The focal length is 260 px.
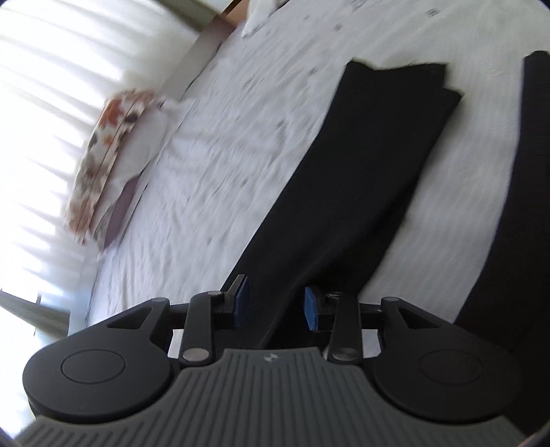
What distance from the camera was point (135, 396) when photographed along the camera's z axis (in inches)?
1.48

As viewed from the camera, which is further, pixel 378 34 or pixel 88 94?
pixel 88 94

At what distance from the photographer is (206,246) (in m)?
0.30

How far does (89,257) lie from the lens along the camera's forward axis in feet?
4.38

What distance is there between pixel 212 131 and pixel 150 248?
11.10 inches

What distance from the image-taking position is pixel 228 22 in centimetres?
114.4

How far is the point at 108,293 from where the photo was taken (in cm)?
82.0

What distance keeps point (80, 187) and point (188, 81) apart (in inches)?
33.70

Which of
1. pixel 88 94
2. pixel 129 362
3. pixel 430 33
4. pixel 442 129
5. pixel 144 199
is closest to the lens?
pixel 129 362

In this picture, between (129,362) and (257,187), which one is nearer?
(129,362)

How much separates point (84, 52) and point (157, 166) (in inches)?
38.79

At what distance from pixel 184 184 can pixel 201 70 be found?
1.15m

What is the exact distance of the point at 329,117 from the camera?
0.660 ft

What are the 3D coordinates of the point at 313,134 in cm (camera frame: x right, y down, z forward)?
(3.7, -7.7, 22.6)

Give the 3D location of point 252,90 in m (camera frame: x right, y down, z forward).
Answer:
(-0.035, -0.221, 0.405)

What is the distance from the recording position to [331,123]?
18.9 centimetres

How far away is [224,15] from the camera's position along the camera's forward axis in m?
1.07

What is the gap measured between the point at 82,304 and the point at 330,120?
6.467 feet

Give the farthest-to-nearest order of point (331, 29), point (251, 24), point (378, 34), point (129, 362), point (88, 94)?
point (88, 94) → point (251, 24) → point (331, 29) → point (378, 34) → point (129, 362)

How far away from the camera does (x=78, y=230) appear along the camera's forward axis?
871 mm

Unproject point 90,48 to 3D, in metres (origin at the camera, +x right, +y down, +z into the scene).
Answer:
(-1.031, -0.962, 0.923)

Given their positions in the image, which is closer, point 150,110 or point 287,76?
point 287,76

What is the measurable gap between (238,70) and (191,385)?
663mm
